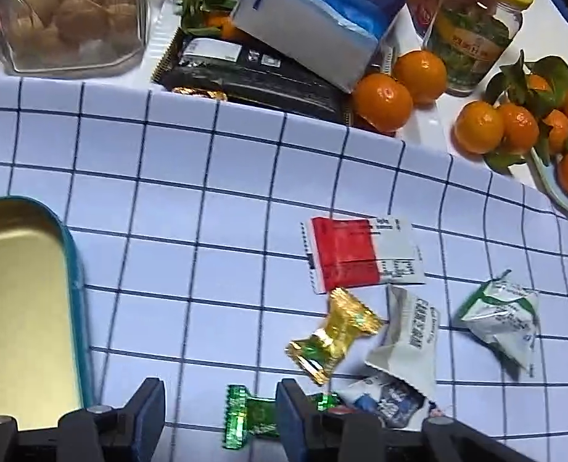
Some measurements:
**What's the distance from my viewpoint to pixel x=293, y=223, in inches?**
approx. 11.4 inches

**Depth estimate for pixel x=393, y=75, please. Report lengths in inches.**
approx. 13.1 inches

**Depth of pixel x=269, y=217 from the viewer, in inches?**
approx. 11.3 inches

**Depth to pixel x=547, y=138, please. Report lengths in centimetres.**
approx. 35.4 centimetres

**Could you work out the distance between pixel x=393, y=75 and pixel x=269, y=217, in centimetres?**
approx. 15.2 centimetres

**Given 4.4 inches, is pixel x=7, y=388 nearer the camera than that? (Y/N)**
N

